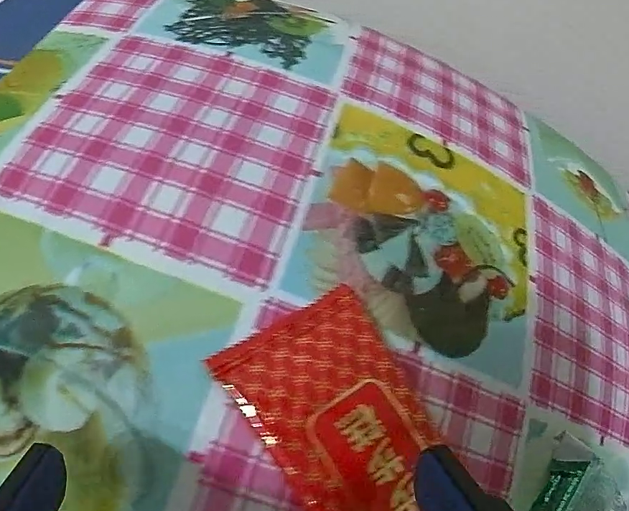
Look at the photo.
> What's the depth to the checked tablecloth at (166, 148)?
approx. 17.7 centimeters
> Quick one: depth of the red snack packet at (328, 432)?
approx. 13.1 centimeters
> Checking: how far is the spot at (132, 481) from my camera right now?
approx. 11.3 centimeters
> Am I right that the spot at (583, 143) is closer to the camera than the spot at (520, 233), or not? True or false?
false
